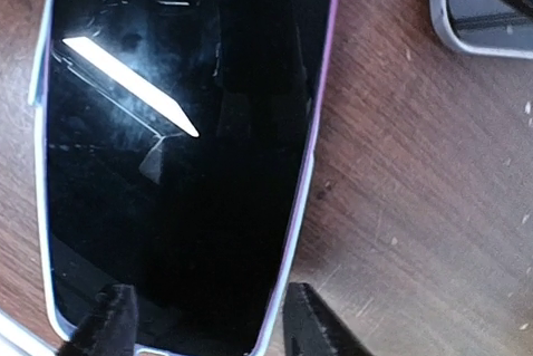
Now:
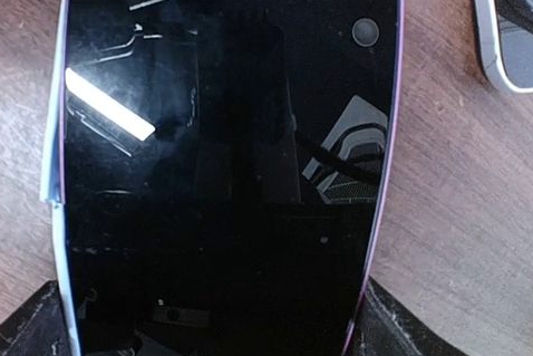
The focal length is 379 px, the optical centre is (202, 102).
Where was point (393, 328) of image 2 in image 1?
on the gripper
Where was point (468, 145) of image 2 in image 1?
[416, 100]
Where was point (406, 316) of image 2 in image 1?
on the gripper
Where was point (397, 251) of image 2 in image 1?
[333, 195]
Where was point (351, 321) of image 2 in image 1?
on the gripper
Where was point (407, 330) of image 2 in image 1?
on the gripper
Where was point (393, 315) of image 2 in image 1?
on the gripper
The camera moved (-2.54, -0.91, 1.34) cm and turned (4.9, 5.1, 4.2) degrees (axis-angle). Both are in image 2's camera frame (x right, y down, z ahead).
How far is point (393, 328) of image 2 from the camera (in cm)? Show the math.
Match in image 1: it moves with the camera, so can't triangulate
Depth: about 6.3 cm
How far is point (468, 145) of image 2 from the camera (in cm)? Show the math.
Match in image 1: (416, 100)
Lens distortion: too large to triangulate
Depth: about 9.6 cm
